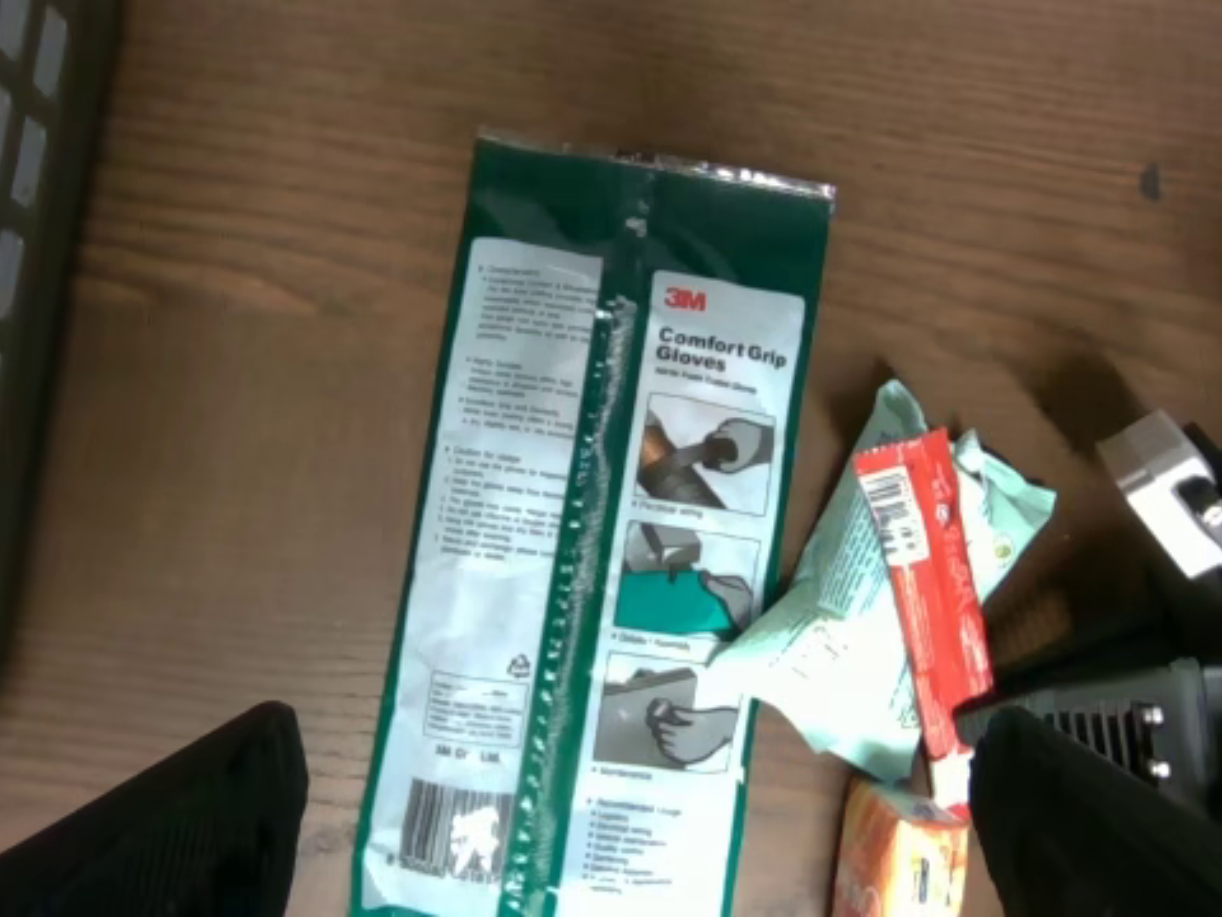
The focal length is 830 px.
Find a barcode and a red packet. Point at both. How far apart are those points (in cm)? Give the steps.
Barcode: pixel (454, 826), depth ≈ 27.9 cm
Red packet: pixel (907, 469), depth ≈ 28.4 cm
Gap across the image ≈ 19.6 cm
Depth gap = 28.4 - 27.9 = 0.5 cm
Total distance = √(gap across the image² + depth gap²) = √(19.6² + 0.5²) = 19.6 cm
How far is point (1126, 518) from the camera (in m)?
0.329
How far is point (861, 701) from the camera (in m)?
0.286
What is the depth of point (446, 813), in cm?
27.9
